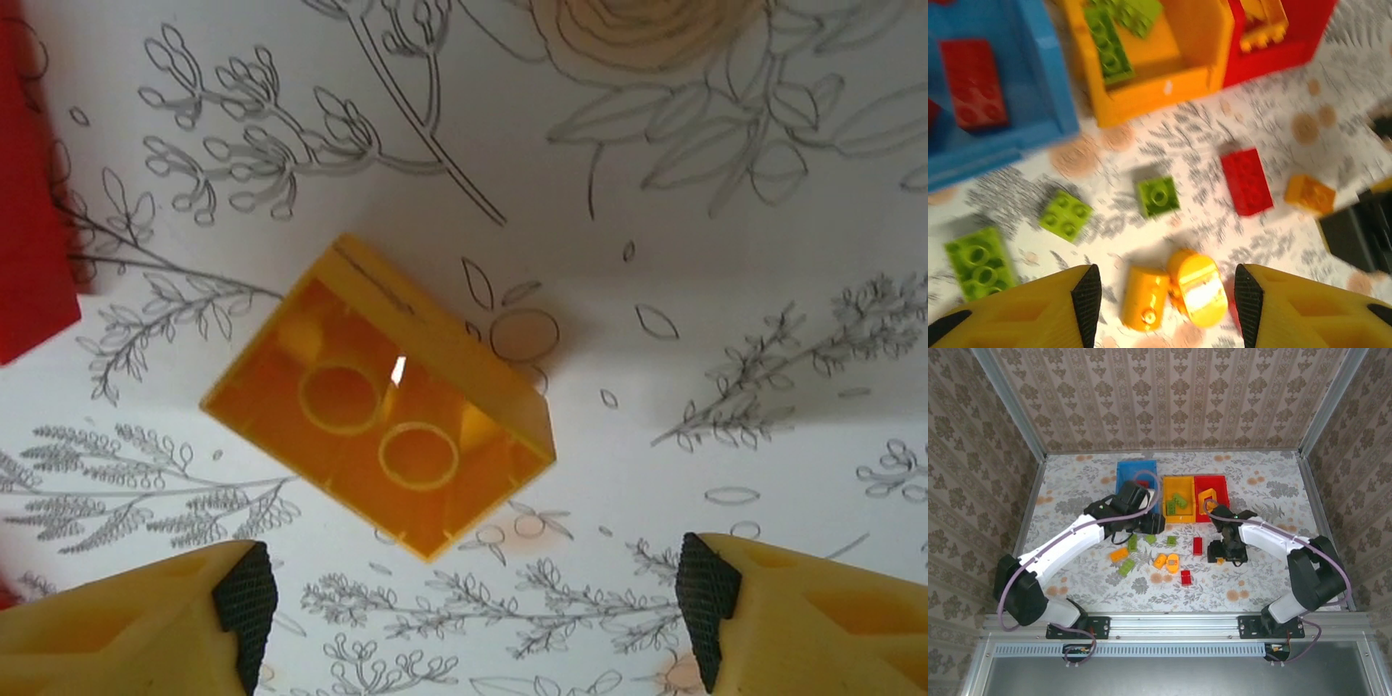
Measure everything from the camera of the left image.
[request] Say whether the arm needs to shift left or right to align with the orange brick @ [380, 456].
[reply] left
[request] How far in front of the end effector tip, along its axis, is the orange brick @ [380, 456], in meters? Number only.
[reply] 0.006
